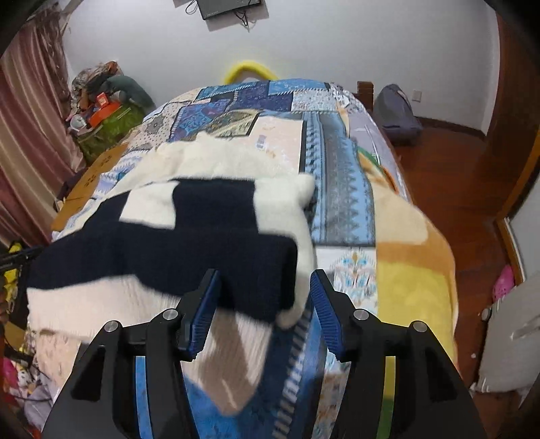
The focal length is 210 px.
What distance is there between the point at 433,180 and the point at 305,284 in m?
1.241

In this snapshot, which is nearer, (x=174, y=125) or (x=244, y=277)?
(x=244, y=277)

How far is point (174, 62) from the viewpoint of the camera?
1.120 metres

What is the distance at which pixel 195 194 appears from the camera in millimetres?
224

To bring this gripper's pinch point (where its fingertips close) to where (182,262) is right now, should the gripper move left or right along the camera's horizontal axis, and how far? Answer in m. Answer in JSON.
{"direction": "left", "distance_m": 0.059}

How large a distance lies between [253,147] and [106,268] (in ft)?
0.835

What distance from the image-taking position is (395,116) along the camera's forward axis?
0.968 meters

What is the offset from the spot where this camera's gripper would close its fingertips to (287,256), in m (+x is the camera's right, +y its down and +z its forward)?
(0.014, -0.016, 0.002)

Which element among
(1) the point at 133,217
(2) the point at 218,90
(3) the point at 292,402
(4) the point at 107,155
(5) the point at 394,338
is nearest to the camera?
(5) the point at 394,338

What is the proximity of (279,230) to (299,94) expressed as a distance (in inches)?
21.30

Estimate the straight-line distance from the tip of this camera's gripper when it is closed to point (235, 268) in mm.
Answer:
21

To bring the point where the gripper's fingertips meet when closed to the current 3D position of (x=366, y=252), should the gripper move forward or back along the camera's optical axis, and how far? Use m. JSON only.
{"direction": "forward", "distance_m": 0.065}

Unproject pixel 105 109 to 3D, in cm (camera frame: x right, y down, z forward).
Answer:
(-121.9, -88.3, 108.3)

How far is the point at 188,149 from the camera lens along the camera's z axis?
0.982 ft

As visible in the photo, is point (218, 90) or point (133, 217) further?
point (218, 90)

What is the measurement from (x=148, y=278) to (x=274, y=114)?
40.7cm

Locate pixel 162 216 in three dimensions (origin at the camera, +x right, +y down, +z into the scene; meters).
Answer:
(-0.119, -0.009, 0.225)

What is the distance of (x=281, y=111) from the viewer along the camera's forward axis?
48.0 cm

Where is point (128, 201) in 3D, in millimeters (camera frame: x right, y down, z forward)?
(-196, -33, 258)

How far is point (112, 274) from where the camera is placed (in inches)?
6.02

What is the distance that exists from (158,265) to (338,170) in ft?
0.718

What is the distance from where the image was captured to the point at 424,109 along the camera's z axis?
110.2 cm

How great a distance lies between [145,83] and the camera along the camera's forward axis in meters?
1.248

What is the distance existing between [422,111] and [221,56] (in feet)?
5.220

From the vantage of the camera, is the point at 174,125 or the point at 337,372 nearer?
the point at 337,372

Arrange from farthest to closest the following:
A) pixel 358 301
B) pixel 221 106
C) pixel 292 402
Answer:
pixel 221 106 > pixel 358 301 > pixel 292 402

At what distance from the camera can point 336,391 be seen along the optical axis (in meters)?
0.124
